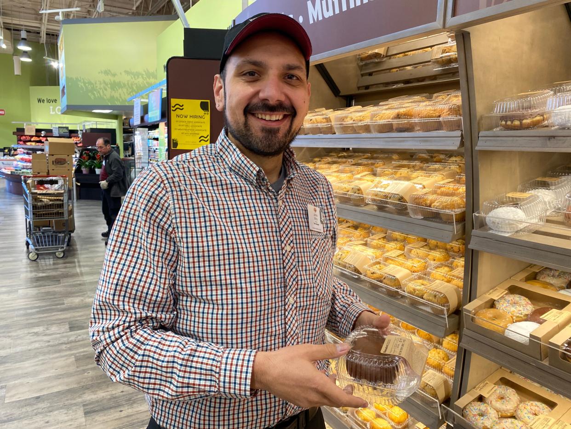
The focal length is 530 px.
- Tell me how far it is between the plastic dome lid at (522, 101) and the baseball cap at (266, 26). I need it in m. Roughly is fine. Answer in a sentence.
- A straight line from the plastic dome lid at (522, 101) to the baseball cap at (266, 26) would be 0.7 metres long.
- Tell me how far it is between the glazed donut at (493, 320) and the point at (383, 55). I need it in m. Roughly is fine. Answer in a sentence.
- A straight line from the glazed donut at (493, 320) to the point at (383, 55) would be 1.2 metres long.
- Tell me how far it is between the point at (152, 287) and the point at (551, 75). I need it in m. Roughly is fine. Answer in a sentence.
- A straight line from the point at (152, 287) to the point at (551, 75) would be 1.3 metres long.
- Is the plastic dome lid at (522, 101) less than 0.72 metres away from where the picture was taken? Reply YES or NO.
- NO.
